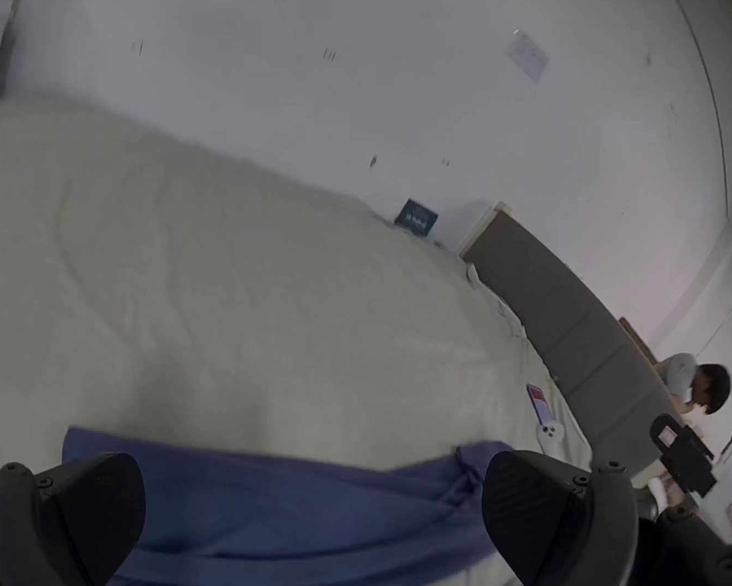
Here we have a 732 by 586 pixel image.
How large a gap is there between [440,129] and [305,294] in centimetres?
97.0

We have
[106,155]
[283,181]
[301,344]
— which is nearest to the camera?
[301,344]

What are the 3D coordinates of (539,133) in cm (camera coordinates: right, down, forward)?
(82.7, -72.6, 118.9)

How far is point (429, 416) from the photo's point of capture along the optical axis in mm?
466

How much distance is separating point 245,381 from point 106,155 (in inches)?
24.04

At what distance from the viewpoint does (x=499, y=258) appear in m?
1.20

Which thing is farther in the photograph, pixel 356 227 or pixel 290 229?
pixel 356 227

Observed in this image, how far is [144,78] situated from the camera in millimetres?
707

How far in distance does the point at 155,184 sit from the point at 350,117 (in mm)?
753

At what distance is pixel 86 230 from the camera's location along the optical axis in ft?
1.02

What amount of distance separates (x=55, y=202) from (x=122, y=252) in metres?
0.17

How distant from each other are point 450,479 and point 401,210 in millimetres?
1101

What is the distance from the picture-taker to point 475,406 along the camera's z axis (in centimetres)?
56.0

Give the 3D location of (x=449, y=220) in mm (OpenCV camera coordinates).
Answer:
(389, -327, 1378)

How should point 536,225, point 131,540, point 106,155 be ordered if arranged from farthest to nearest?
point 536,225 > point 106,155 > point 131,540

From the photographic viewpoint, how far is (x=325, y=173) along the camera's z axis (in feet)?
3.67

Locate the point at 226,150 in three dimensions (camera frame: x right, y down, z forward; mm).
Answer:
(-483, -521, 965)

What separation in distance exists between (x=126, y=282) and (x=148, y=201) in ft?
0.73

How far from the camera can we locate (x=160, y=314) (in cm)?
31.0

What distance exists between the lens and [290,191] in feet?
2.85

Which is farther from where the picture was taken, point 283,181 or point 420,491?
point 283,181

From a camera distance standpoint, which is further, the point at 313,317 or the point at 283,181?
the point at 283,181

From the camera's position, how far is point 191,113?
84.4 centimetres
